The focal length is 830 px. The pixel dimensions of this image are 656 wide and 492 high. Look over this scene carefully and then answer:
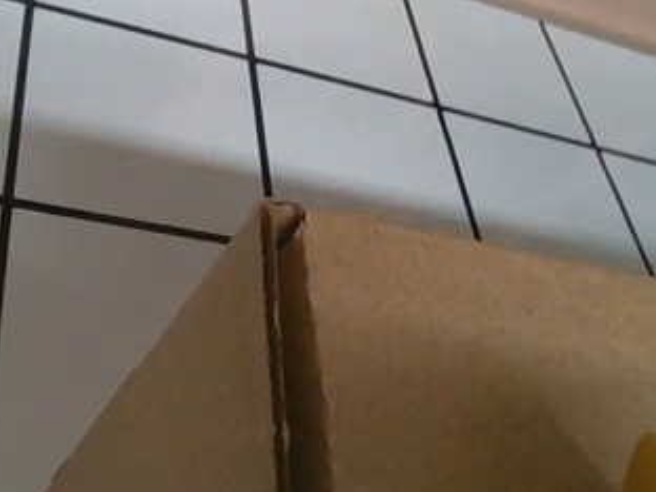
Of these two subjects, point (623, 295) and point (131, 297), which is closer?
point (623, 295)

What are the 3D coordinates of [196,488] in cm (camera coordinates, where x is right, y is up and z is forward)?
(-1.8, -3.2, 11.2)

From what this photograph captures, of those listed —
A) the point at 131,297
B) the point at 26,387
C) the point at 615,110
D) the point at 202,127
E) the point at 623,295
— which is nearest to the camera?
the point at 623,295

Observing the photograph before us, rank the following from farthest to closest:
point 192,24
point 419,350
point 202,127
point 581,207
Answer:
1. point 581,207
2. point 192,24
3. point 202,127
4. point 419,350

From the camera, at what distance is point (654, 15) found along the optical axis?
0.568m

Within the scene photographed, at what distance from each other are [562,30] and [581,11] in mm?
39

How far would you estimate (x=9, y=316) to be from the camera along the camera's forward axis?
0.245 metres

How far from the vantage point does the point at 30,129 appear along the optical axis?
28.6 centimetres

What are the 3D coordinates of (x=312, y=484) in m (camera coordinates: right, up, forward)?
(-0.002, -0.025, 0.091)

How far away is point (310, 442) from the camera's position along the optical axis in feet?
0.307

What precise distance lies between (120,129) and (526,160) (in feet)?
0.688

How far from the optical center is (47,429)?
23.4cm

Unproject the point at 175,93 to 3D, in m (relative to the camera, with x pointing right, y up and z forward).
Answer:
(-0.062, 0.062, 0.330)

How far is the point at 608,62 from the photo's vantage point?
52.1 cm

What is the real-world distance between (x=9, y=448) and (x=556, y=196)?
0.938 ft

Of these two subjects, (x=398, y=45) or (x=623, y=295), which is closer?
(x=623, y=295)

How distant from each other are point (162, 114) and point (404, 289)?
0.230 metres

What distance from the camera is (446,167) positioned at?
390mm

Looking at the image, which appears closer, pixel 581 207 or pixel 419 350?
pixel 419 350

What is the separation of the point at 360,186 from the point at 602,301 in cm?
23.1

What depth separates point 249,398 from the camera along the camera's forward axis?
4.07 inches

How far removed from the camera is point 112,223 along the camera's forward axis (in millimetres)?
282
